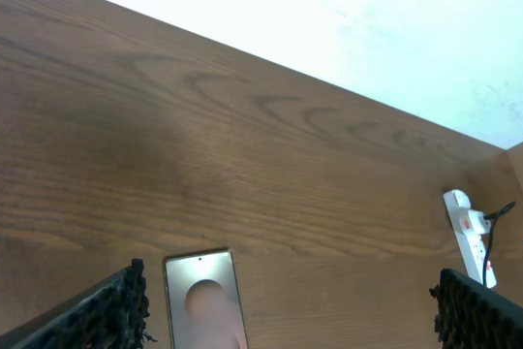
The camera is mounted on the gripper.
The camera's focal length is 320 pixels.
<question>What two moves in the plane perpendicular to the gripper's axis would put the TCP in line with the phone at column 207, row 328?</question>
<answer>Left: 98 mm and down: 224 mm</answer>
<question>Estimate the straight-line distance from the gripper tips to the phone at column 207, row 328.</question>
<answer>Roughly 291 mm</answer>
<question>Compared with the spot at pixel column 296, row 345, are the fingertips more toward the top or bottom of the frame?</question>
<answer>Top</answer>
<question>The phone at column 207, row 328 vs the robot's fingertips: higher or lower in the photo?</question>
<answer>Lower</answer>
